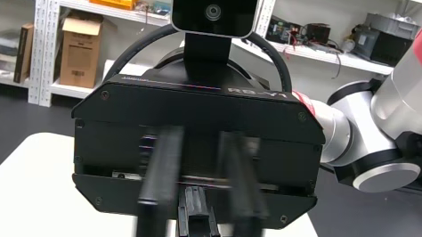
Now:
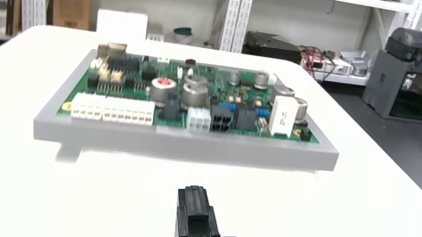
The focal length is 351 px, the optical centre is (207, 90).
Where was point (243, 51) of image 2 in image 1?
hidden
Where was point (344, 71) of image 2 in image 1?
hidden
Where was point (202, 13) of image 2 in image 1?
hidden
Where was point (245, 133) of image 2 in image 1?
out of view
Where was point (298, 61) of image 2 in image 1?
hidden
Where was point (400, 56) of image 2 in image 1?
hidden
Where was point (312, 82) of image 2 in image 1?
hidden
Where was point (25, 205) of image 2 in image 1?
out of view
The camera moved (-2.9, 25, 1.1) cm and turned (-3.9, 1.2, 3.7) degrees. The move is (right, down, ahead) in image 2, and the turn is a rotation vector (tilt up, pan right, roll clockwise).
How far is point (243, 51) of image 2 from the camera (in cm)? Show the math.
In image 1: hidden, so can't triangulate
Depth ≈ 299.6 cm
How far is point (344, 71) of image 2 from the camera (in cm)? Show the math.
In image 1: hidden, so can't triangulate
Depth ≈ 288.9 cm
